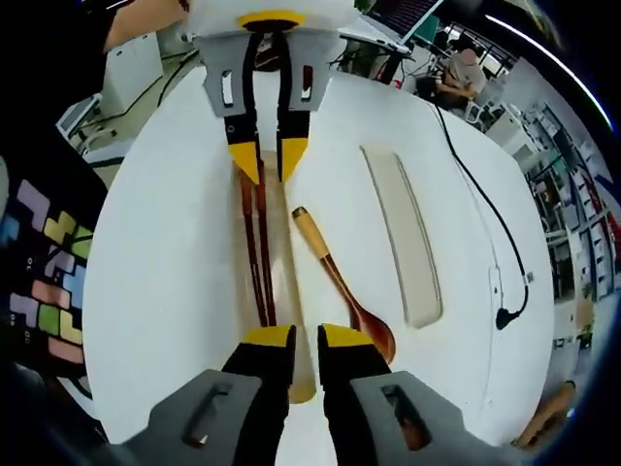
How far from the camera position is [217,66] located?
8.6 centimetres

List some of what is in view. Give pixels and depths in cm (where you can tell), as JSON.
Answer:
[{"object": "wooden spoon", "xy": [339, 285], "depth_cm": 18.6}, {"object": "white cutlery case", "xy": [283, 282], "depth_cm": 17.8}, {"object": "black cable", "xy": [504, 230]}]

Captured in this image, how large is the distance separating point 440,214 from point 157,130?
434 millimetres

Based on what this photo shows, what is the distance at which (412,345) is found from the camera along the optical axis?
174 millimetres

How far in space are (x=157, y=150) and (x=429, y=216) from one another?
37.8cm

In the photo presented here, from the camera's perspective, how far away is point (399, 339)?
17.5 cm

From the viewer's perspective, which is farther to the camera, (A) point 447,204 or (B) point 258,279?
(A) point 447,204

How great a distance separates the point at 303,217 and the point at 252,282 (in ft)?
0.254

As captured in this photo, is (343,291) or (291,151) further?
(343,291)

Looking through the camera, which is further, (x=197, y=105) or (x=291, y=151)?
(x=197, y=105)

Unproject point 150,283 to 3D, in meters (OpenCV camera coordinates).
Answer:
(-0.153, 0.050, 0.154)

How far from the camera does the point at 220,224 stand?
0.188 meters

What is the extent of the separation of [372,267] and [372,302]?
35 mm

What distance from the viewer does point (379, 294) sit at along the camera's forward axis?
190mm

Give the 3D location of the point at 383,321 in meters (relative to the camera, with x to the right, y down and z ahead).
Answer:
(0.074, 0.086, 0.175)

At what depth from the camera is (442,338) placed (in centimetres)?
18.1

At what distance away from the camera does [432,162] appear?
0.933ft

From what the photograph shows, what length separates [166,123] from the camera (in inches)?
9.02
